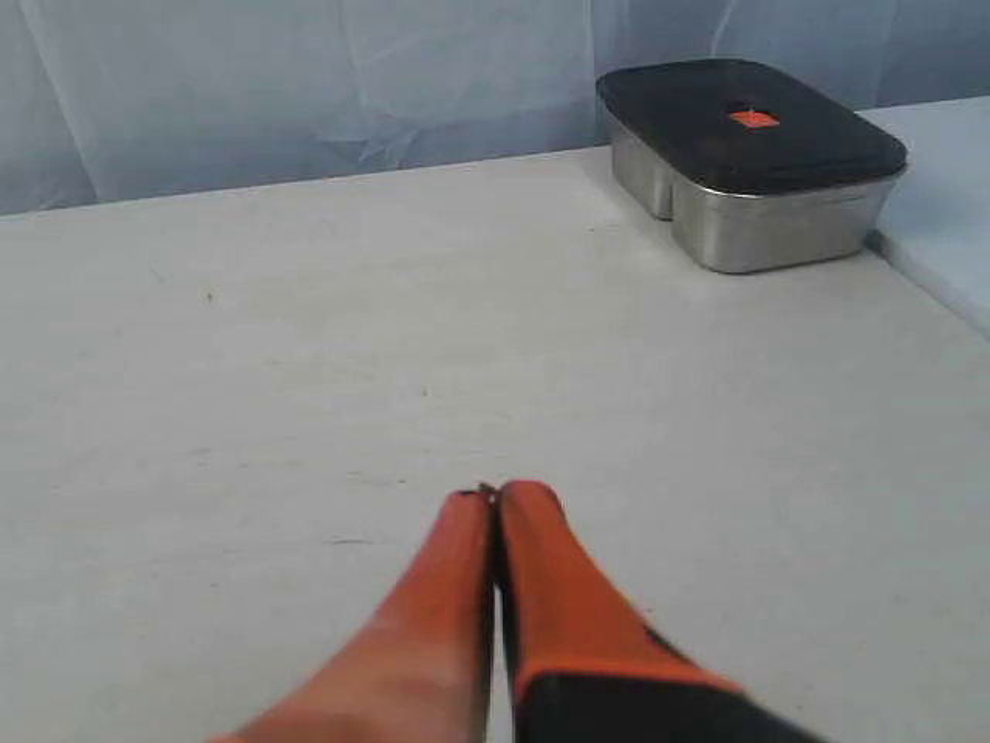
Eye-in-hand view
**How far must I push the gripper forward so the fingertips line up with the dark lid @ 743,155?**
Approx. 403 mm

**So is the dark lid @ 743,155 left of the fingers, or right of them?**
Right

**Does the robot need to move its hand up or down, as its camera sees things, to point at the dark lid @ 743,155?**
Up

